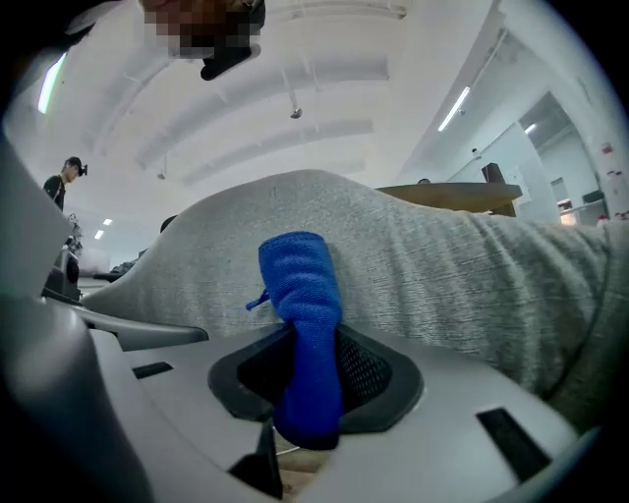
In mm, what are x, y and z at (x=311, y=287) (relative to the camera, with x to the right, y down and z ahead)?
(-4, 24, 96)

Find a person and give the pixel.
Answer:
(66, 181)

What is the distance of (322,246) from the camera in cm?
11.2

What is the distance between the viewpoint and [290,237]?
4.22 inches

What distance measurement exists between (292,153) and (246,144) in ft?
3.802

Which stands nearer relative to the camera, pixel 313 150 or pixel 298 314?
pixel 298 314

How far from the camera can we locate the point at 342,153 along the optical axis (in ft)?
11.812

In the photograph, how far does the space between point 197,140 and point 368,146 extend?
162.49 inches

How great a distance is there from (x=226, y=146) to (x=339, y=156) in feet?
9.489

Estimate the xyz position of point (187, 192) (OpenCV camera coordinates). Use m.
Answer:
(-3.962, -1.788, 3.537)

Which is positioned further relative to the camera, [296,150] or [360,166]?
[360,166]

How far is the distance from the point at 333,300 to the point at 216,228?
7.05 inches

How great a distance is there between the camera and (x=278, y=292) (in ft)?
0.331

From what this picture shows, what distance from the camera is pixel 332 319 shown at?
9.2 centimetres

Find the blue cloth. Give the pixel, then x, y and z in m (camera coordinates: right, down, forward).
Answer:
(303,323), at (-0.008, 0.046, 0.088)

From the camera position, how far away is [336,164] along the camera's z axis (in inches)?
156.67

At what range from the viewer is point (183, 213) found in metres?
0.189

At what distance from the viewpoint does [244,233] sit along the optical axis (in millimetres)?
170

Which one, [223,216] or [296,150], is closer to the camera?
[223,216]
